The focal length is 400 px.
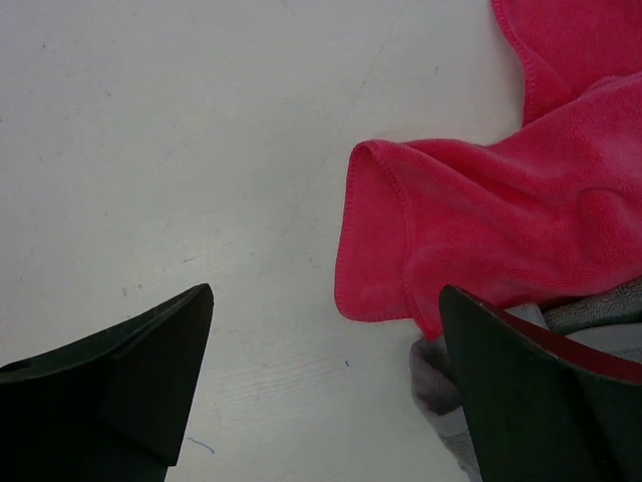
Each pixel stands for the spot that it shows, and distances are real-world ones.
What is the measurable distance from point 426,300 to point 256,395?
0.15 meters

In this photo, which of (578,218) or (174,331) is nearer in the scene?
(174,331)

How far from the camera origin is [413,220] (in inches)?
10.32

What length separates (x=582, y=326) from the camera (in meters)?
0.22

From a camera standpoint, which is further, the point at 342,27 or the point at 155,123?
the point at 155,123

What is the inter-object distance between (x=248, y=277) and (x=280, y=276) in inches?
0.98

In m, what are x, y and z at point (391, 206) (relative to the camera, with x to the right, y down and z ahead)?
(0.042, -0.028, 0.266)

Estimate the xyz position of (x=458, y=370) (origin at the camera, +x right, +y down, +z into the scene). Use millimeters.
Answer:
(43, 40, 129)

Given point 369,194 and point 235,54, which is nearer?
point 369,194

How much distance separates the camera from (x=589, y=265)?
20.3cm

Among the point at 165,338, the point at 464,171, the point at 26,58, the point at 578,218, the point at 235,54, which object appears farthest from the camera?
the point at 26,58

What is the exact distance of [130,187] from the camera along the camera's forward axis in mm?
310

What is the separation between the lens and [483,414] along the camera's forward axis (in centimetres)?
10.9

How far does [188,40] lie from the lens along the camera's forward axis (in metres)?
0.30

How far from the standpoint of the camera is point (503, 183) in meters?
0.22

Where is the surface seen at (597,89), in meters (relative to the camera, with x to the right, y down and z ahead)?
(0.140, -0.082, 0.204)

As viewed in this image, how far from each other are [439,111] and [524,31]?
2.71 inches

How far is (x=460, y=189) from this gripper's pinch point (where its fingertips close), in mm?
123

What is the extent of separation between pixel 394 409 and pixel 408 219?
0.13 m

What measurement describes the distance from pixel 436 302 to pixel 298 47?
7.94 inches

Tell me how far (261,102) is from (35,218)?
21.8 centimetres

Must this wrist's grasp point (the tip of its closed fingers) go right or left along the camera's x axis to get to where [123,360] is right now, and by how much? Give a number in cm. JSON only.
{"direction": "left", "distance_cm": 4.3}

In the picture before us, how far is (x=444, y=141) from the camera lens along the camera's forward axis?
0.24 meters

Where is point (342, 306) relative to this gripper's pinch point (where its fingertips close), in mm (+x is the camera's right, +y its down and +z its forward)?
(11, 24, 128)

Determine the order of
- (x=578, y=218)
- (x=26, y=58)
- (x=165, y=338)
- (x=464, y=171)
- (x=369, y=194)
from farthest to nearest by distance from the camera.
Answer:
(x=26, y=58) > (x=369, y=194) > (x=464, y=171) > (x=578, y=218) > (x=165, y=338)

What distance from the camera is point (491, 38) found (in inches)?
10.03

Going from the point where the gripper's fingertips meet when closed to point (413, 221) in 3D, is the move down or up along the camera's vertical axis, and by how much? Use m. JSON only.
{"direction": "up", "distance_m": 0.035}
